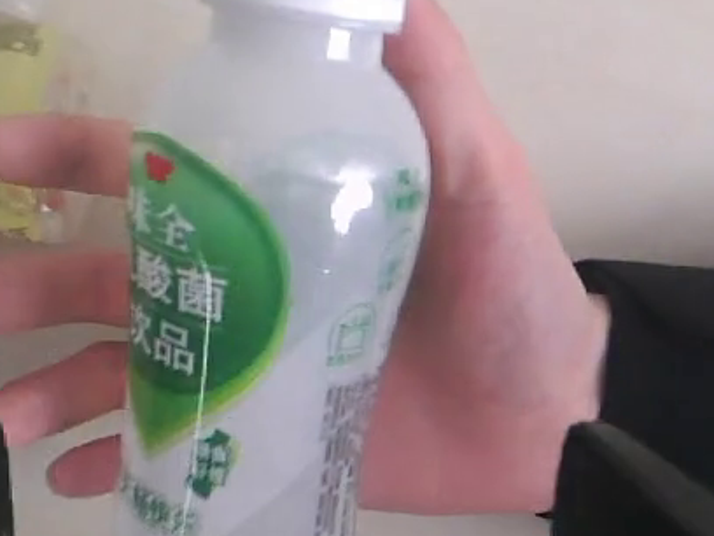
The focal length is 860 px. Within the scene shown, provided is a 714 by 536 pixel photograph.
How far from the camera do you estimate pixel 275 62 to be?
5.92 inches

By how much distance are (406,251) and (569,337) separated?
0.208 feet

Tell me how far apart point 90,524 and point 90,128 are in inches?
6.90

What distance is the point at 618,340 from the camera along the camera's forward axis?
0.23 meters

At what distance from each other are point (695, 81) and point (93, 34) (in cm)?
20.4

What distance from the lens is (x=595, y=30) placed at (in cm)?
29.8

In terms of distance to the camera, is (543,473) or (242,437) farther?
(543,473)

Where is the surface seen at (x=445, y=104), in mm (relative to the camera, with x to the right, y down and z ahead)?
(19, -35, 186)

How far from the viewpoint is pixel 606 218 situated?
311mm

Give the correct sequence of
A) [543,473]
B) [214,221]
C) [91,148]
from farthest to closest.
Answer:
1. [543,473]
2. [91,148]
3. [214,221]

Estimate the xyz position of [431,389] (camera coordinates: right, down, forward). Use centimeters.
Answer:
(1.9, 3.1, 22.1)

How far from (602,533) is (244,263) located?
0.07 metres

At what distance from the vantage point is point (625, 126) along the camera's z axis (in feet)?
1.00

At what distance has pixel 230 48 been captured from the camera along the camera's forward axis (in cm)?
15.3

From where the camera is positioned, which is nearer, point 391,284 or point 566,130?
point 391,284

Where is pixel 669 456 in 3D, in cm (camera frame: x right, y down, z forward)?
(7.8, 4.7, 22.8)

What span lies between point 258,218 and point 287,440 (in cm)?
4.6

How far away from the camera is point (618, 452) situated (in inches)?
4.29

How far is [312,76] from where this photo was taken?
5.96 inches

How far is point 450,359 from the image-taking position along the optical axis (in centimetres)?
21.4

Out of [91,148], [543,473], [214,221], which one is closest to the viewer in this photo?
[214,221]

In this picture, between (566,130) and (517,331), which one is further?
(566,130)

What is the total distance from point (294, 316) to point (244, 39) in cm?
5.1
